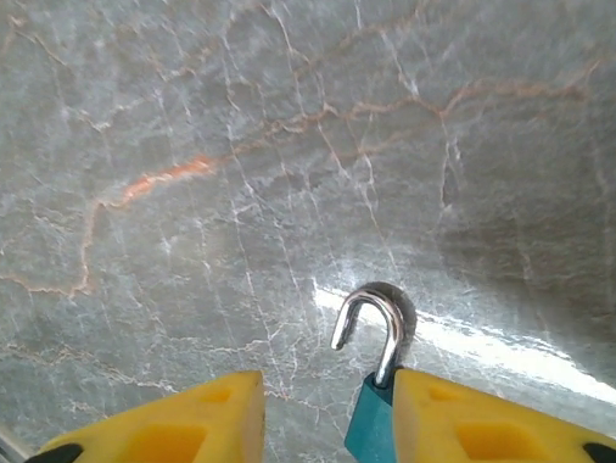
<question>distance camera the table seen at (298, 107)
(Unit: millimeters)</question>
<answer>136 millimetres</answer>
<question>In terms of distance from the camera, does the padlock seen at (371, 430) exceed the point at (146, 141)? Return a boolean.</question>
<answer>false</answer>
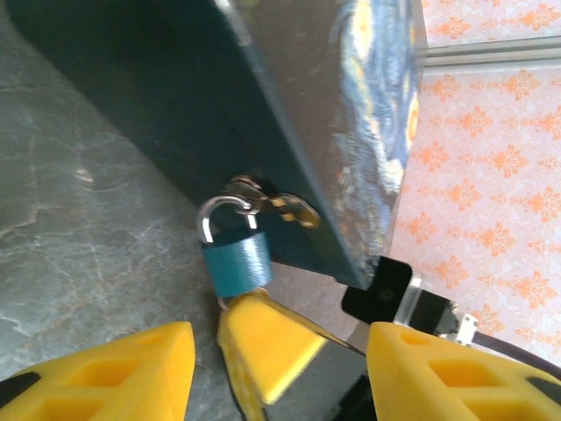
<question>distance camera the box seen at (175, 87)
(Unit: millimeters)</question>
<answer>88 millimetres</answer>
<question>In terms of distance from the camera, does the point at (421, 170) exceed the point at (246, 67)? Return a boolean.</question>
<answer>true</answer>
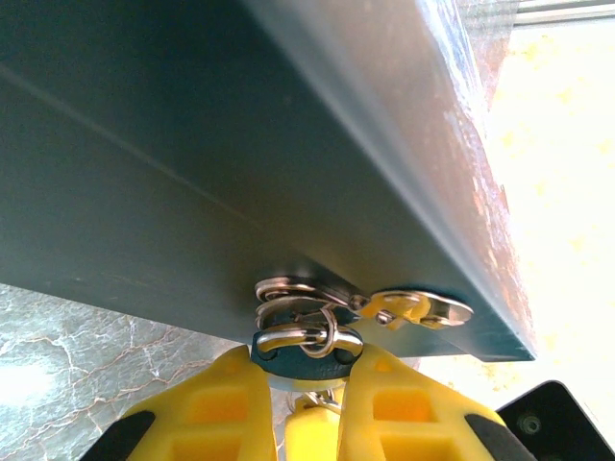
<question>distance camera the metal hasp seen at (413, 310)
(Unit: millimeters)</question>
<answer>74 millimetres</answer>
<question>In terms of distance from the camera, does the point at (586, 174) exceed the point at (96, 319)? Return a boolean.</question>
<answer>true</answer>
